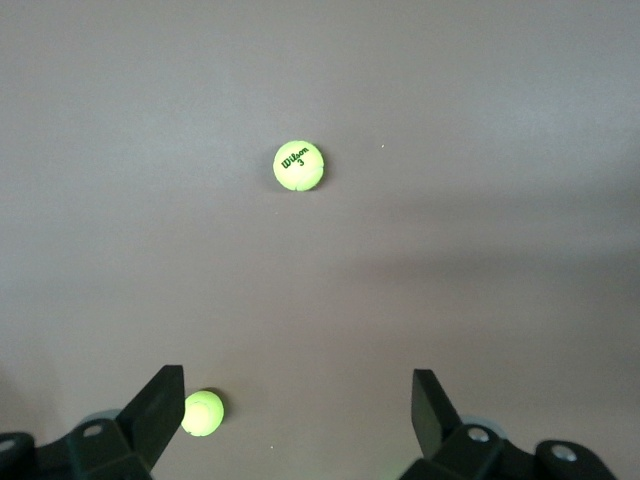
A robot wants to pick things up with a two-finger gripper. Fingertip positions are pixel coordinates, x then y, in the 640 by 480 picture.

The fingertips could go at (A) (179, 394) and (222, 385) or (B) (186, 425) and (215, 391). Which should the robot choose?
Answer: B

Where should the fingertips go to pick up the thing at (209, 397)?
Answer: [[186, 401], [227, 421]]

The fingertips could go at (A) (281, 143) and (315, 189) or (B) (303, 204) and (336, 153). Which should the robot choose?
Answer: A

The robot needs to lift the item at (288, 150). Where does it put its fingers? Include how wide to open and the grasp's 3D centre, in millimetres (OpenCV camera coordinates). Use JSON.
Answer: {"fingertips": [[298, 197], [300, 133]], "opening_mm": 86, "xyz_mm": [-33, -108, 537]}

